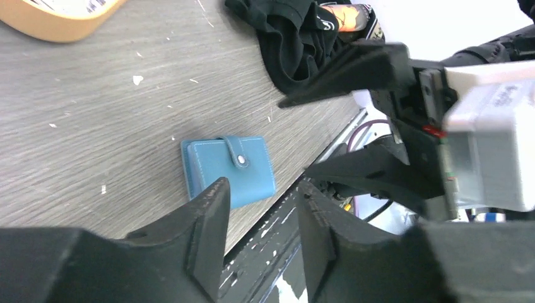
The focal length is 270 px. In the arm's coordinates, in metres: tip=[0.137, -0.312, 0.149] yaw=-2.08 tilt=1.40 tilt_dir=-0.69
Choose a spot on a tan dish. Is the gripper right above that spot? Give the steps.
Tan dish: at (52, 26)
Spot straight below the gripper: (151, 220)
Error right in the picture: about -0.109 m
Error up in the picture: about 0.109 m
Picture right, in the arm's axes = (cos(yaw), sin(yaw)) = (cos(-2.08), sin(-2.08)) = (-0.487, -0.873)
Picture up, in the arm's axes = (-sin(yaw), cos(yaw)) = (0.873, -0.487)
Move = error right * picture right + error up * picture up = -0.109 * (-0.487, -0.873) + 0.109 * (0.873, -0.487) = (0.148, 0.042) m
New position = tip + move = (0.137, -0.312) + (0.148, 0.042) = (0.285, -0.270) m
Length of the move = sqrt(0.148^2 + 0.042^2) = 0.154 m
Lined up (within 0.02 m)? 0.154 >= 0.02, so no
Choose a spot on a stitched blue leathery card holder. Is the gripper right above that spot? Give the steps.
Stitched blue leathery card holder: at (231, 157)
Spot straight below the gripper: (151, 220)
Error right in the picture: about 0.058 m
Error up in the picture: about 0.069 m
Picture right, in the arm's axes = (cos(yaw), sin(yaw)) = (cos(-2.08), sin(-2.08)) = (-0.487, -0.873)
Picture up, in the arm's axes = (-sin(yaw), cos(yaw)) = (0.873, -0.487)
Move = error right * picture right + error up * picture up = 0.058 * (-0.487, -0.873) + 0.069 * (0.873, -0.487) = (0.032, -0.084) m
New position = tip + move = (0.137, -0.312) + (0.032, -0.084) = (0.169, -0.396) m
Length of the move = sqrt(0.032^2 + (-0.084)^2) = 0.090 m
Lined up (within 0.02 m)? 0.090 >= 0.02, so no
